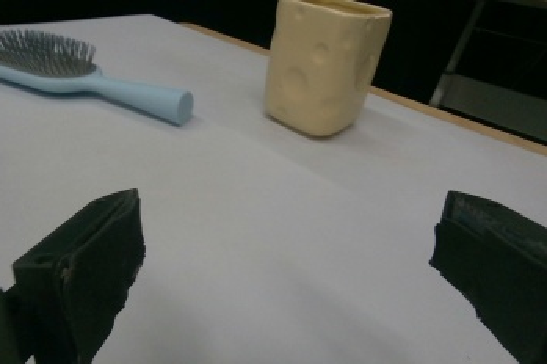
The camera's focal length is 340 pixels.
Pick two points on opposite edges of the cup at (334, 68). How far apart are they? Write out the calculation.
True size ≈ 9.7 cm
Endpoints: (269, 57), (373, 75)
Apparent size = √((373 − 269)² + (75 − 57)²) = 106 px
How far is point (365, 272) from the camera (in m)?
0.200
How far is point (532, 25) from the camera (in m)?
1.408
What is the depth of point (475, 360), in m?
0.163
